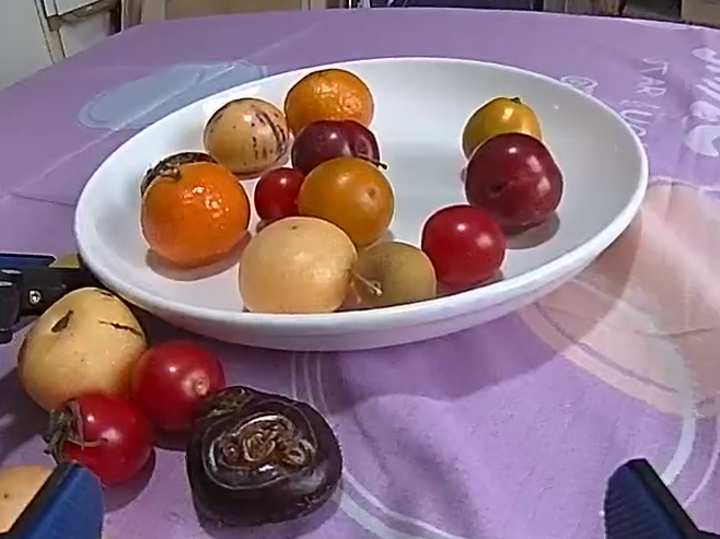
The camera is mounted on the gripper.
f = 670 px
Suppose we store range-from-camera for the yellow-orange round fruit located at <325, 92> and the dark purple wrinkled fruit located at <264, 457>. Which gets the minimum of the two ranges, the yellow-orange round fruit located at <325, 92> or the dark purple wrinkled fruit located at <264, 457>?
the dark purple wrinkled fruit
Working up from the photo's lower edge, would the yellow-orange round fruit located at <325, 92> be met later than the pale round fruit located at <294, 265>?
yes
